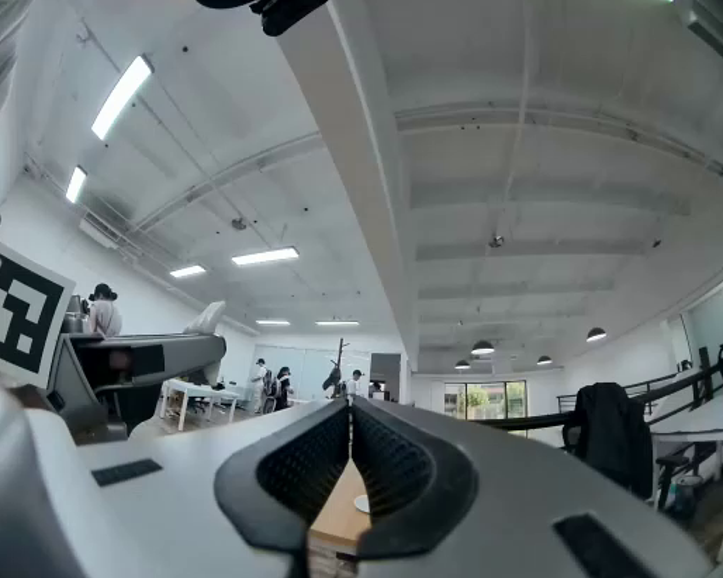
* **the spot at pixel (436, 184) compared to the spot at pixel (422, 286), nearer:** the spot at pixel (436, 184)
* **camera range to the spot at pixel (459, 349):** 23.9 ft
* **the spot at pixel (384, 359) depth from viewpoint:** 20.9 ft
* **the spot at pixel (204, 415) depth:** 12.6 ft
* **the spot at pixel (259, 189) depth (from camera):** 9.4 ft
* **the spot at pixel (525, 335) distance from viewpoint:** 22.7 ft
* **the spot at pixel (384, 359) → the spot at pixel (525, 335) length:** 18.1 ft
